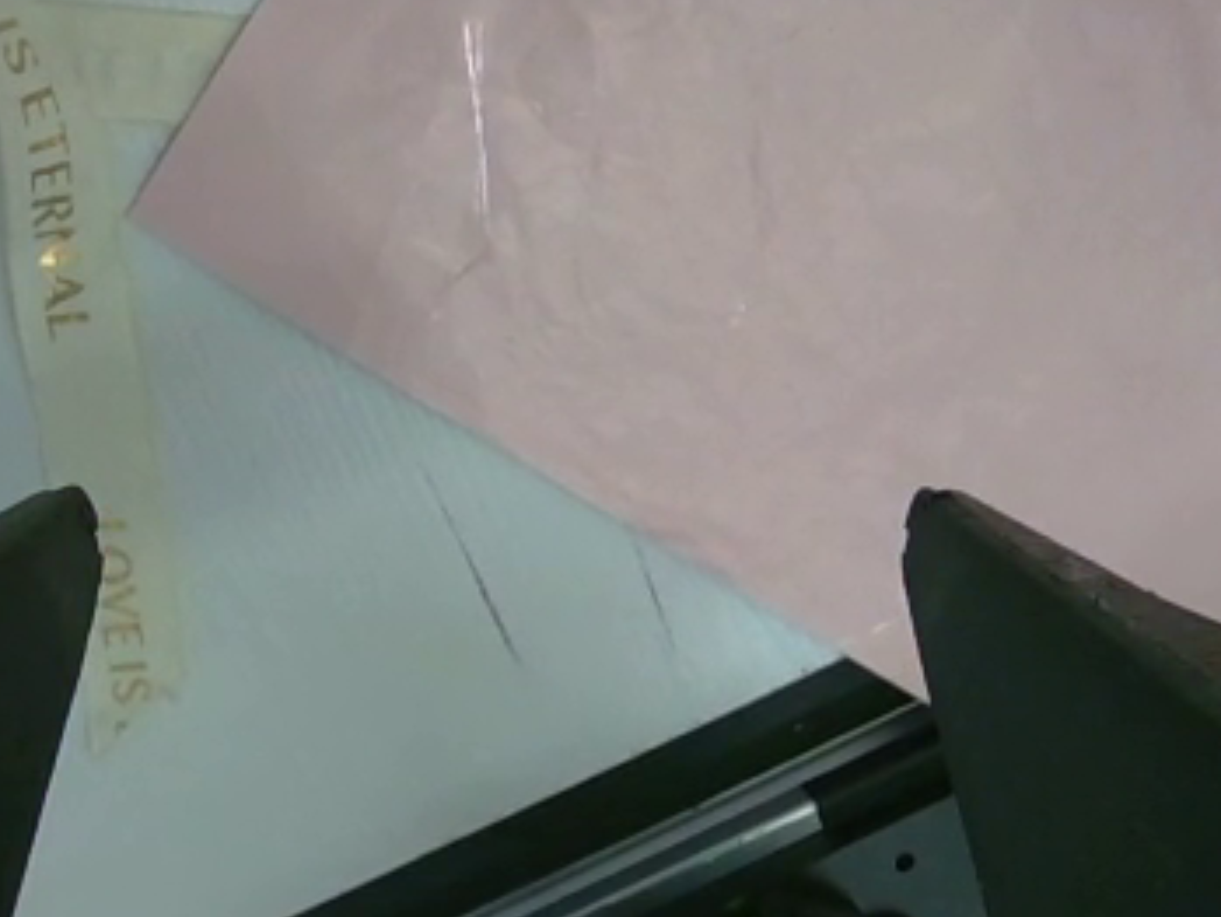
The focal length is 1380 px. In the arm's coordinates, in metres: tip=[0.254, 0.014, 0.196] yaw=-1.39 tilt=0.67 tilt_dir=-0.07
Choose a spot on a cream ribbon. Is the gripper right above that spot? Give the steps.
Cream ribbon: pixel (57, 64)
Going straight down, the gripper lands at: (362, 258)
Error right in the image ≈ -0.065 m
Error up in the image ≈ 0.045 m
Image right, in the arm's axes = (cos(yaw), sin(yaw)) = (cos(-1.39), sin(-1.39)) = (0.180, -0.984)
Image up, in the arm's axes = (-sin(yaw), cos(yaw)) = (0.984, 0.180)
Move = error right × image right + error up × image up = -0.065 × (0.180, -0.984) + 0.045 × (0.984, 0.180) = (0.033, 0.072) m
Goal = tip + move = (0.254, 0.014) + (0.033, 0.072) = (0.287, 0.086) m
Length of the move = √(0.033² + 0.072²) = 0.079 m
Lined up (within 0.02 m)? 0.079 ≥ 0.02, so no
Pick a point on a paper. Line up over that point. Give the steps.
Paper: pixel (841, 61)
Going straight down, the gripper lands at: (362, 258)
Error right in the image ≈ 0.116 m
Error up in the image ≈ 0.044 m
Image right, in the arm's axes = (cos(yaw), sin(yaw)) = (cos(-1.39), sin(-1.39)) = (0.180, -0.984)
Image up, in the arm's axes = (-sin(yaw), cos(yaw)) = (0.984, 0.180)
Move = error right × image right + error up × image up = 0.116 × (0.180, -0.984) + 0.044 × (0.984, 0.180) = (0.064, -0.106) m
Goal = tip + move = (0.254, 0.014) + (0.064, -0.106) = (0.318, -0.092) m
Length of the move = √(0.064² + (-0.106)²) = 0.124 m
Lined up already (within 0.02 m)? 0.124 ≥ 0.02, so no
